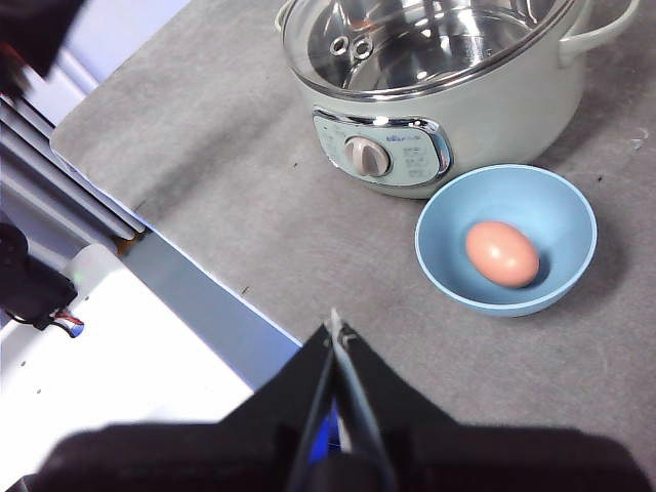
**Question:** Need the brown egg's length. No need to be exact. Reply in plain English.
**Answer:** Looks like 0.06m.

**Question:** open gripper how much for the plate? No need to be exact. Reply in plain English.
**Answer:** 0.12m, roughly.

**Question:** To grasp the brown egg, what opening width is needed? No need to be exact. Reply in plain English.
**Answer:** Best guess: 0.04m.

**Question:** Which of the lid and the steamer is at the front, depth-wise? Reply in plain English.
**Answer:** The nearer one is the steamer.

